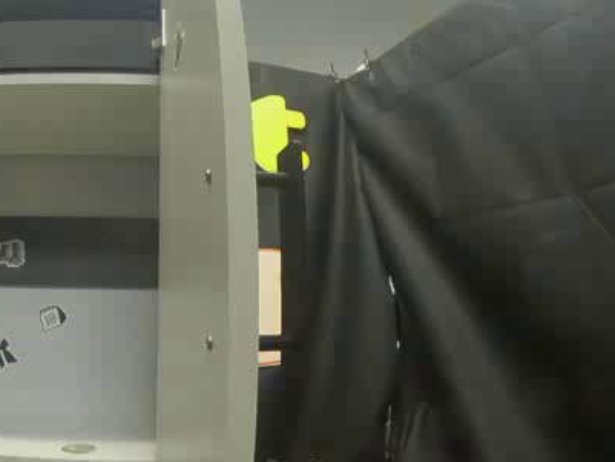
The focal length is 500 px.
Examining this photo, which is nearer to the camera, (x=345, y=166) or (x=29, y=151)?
(x=29, y=151)

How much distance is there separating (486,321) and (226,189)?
2.962ft

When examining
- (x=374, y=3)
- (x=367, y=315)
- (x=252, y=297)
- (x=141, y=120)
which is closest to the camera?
(x=252, y=297)

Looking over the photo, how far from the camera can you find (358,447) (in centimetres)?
112.8

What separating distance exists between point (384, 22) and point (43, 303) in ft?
5.443

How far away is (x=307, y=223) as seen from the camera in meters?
1.308

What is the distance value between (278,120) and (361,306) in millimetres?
627

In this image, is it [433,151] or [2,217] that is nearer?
[2,217]

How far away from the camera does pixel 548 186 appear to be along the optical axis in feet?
2.874

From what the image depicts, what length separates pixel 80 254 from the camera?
2.181 ft

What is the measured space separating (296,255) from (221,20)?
101.1 centimetres

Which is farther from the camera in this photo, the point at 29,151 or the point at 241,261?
the point at 29,151

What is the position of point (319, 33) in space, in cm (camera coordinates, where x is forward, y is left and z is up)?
(160.3, -9.0, 77.4)

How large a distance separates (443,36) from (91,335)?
44.66 inches

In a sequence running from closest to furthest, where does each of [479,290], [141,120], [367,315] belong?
[141,120]
[479,290]
[367,315]

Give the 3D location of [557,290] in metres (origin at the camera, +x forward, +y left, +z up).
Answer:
(0.827, -0.478, -0.109)

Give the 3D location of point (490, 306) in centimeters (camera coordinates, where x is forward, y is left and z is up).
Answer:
(97.4, -39.3, -16.3)

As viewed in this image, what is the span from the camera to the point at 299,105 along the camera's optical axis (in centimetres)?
145.5

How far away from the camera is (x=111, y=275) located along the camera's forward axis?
0.676m

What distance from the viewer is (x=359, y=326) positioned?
1.228 meters

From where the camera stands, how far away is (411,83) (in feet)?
4.117

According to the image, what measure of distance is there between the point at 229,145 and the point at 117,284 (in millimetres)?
535

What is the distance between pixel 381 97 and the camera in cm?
136.6
